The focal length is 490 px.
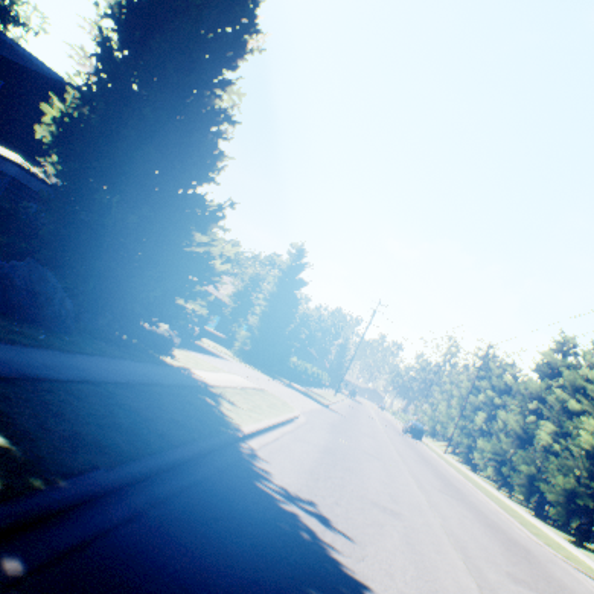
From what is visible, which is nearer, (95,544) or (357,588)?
(95,544)

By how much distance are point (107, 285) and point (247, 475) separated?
7610 mm

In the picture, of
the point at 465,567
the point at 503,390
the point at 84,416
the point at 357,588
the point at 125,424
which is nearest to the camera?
the point at 357,588

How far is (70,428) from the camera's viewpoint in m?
5.44

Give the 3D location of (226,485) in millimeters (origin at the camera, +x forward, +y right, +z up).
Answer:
(6452, -835, -2326)

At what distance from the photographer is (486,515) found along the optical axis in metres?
16.4

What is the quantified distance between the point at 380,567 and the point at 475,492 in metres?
19.9

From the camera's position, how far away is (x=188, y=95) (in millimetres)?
14036

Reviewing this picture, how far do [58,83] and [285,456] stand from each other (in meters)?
17.1

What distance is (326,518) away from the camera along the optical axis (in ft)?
23.1

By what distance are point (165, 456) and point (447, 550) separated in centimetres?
550

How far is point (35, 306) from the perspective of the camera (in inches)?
427

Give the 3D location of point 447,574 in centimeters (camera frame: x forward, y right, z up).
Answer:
(708, 219, -396)

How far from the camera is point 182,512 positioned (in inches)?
197

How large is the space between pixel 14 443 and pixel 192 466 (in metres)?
2.51

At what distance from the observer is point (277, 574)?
4.60 metres

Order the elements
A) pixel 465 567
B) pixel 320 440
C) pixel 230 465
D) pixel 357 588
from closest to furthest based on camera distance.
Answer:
pixel 357 588 → pixel 230 465 → pixel 465 567 → pixel 320 440

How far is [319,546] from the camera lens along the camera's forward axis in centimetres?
582

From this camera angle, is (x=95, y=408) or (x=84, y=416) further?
(x=95, y=408)

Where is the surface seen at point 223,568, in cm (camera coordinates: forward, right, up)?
(426, -57, -220)

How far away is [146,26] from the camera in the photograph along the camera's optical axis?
13629mm

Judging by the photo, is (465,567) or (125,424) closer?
(125,424)

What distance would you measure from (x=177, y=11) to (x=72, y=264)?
7.75 meters
